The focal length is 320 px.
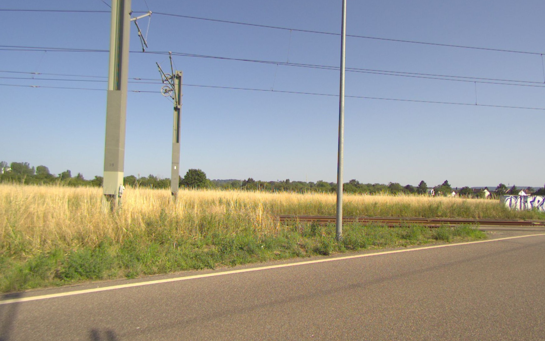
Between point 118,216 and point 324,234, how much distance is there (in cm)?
472

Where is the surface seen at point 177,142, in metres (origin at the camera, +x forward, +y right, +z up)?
(17.08, -5.06, 1.42)

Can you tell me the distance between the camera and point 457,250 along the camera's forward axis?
742 centimetres

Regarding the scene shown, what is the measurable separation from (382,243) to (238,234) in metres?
3.48

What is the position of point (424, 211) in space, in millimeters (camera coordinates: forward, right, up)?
(17979, 8275, -2170)

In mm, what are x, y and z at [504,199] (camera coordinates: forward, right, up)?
(21188, 14743, -1766)

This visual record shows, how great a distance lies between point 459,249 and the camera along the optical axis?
7.54 metres

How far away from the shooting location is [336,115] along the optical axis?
8.18 meters

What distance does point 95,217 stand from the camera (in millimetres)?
6572

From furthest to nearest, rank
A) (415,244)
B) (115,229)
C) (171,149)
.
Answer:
1. (171,149)
2. (415,244)
3. (115,229)

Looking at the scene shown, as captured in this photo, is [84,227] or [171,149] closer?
[84,227]

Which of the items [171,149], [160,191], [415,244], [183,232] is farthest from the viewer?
[160,191]

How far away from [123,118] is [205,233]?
12.1 ft

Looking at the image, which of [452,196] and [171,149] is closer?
[171,149]

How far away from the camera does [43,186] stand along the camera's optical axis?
55.3ft

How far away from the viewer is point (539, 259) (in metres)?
6.84

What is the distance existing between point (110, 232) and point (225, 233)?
2.44 meters

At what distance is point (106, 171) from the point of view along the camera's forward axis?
25.7ft

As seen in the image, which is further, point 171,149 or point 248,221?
point 171,149

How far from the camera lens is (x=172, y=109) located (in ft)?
56.3

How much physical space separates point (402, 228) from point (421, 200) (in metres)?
10.5

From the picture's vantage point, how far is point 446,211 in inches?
721

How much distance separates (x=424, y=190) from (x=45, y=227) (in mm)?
19103
